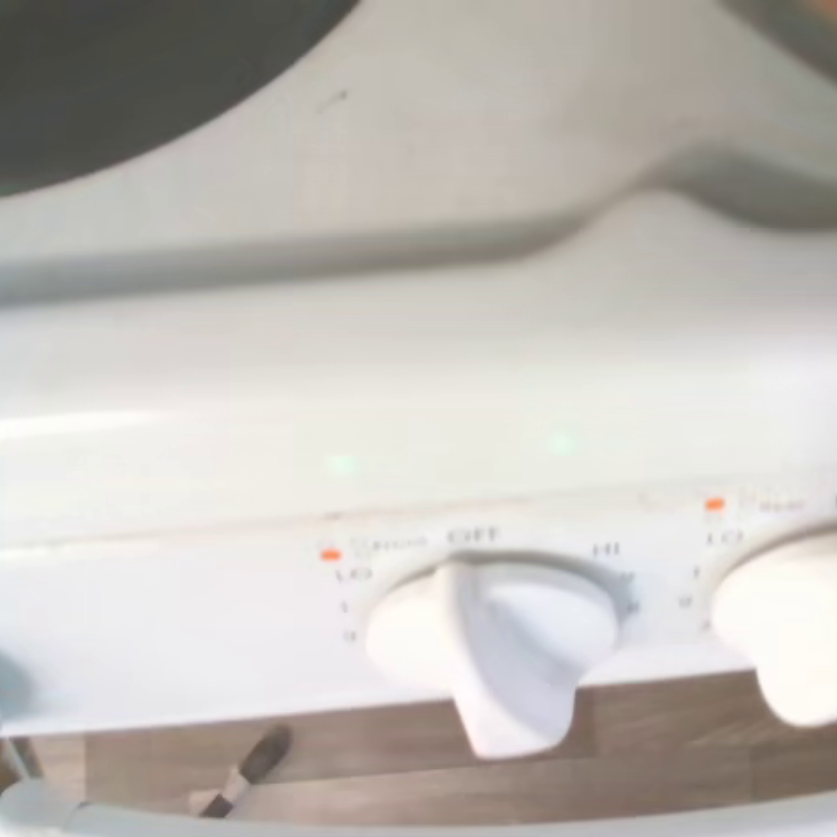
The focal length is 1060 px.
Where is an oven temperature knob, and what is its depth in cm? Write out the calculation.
Location: (504, 636)
Endpoints: (450, 694), (562, 570)
Span in pixels = √((562 - 450)² + (694 - 570)²) = 167 px
Actual span ≈ 3.0 cm
Depth = focal length × actual span / span in pixels = 1060 × 3.0 / 167 = 19.0 cm
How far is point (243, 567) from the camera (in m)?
0.19
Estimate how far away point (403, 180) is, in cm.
17.6
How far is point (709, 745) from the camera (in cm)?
105.4
